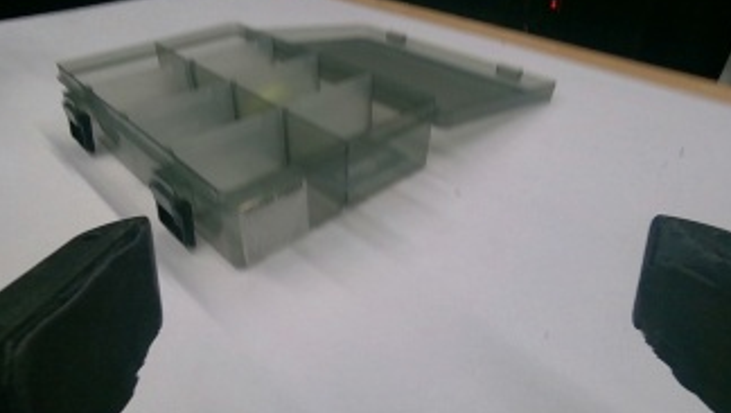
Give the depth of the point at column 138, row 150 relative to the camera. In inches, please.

approx. 9.2 in

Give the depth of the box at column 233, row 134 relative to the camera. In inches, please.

approx. 9.1 in

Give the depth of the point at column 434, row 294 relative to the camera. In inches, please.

approx. 8.1 in

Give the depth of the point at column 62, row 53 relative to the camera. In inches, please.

approx. 17.0 in

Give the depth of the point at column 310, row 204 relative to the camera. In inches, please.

approx. 8.8 in

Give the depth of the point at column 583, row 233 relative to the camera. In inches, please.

approx. 9.4 in

